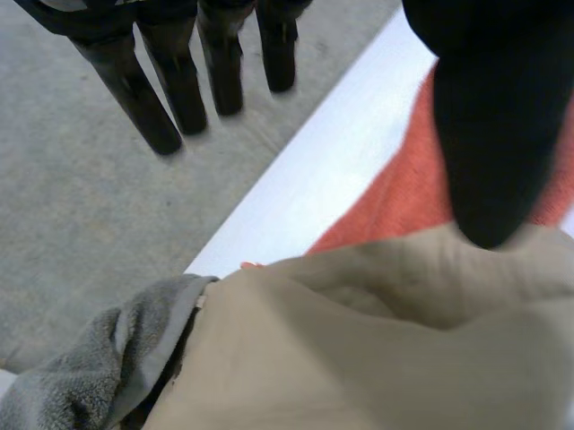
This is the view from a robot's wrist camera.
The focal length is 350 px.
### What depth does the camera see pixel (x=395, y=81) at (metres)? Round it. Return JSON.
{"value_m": 0.52}

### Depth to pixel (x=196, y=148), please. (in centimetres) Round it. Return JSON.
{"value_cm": 62}

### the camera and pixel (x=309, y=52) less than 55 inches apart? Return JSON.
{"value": true}

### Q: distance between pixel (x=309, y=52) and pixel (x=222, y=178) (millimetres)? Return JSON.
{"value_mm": 299}

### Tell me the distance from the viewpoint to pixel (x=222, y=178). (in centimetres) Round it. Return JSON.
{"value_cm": 65}

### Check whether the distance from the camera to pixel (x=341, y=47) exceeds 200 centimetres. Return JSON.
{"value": false}

